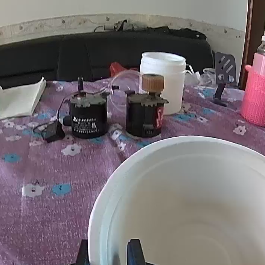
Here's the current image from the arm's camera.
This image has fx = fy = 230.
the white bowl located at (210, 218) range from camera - 16.0 cm
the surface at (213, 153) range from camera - 16.0 cm
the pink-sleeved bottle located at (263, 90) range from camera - 40.6 cm
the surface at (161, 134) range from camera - 36.2 cm
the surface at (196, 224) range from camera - 15.8 cm
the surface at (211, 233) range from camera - 15.5 cm
